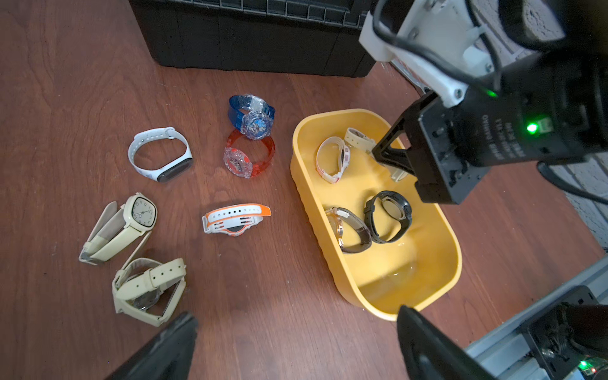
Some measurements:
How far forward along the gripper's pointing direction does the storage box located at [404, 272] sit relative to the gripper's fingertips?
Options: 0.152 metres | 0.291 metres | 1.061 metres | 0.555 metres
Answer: 0.152 metres
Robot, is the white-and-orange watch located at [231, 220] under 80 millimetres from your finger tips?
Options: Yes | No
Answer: No
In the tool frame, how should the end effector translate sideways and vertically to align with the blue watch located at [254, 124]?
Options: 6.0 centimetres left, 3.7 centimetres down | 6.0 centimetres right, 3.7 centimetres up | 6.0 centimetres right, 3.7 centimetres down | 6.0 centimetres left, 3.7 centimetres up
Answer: 6.0 centimetres left, 3.7 centimetres up
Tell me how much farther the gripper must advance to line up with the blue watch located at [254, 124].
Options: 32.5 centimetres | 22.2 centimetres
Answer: 22.2 centimetres
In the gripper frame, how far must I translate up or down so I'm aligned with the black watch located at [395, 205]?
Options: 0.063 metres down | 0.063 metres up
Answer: 0.063 metres down
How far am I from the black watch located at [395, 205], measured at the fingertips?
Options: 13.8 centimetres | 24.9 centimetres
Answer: 24.9 centimetres
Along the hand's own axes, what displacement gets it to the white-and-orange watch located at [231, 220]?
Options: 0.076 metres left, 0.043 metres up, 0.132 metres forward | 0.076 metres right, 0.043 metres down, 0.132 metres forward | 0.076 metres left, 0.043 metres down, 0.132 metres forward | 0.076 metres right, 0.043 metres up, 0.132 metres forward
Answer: 0.076 metres left, 0.043 metres down, 0.132 metres forward
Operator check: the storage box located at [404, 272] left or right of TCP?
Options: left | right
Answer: right
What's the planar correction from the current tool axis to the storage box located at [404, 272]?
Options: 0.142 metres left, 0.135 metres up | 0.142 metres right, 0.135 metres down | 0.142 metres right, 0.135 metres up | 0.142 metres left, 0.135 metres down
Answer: 0.142 metres right, 0.135 metres down
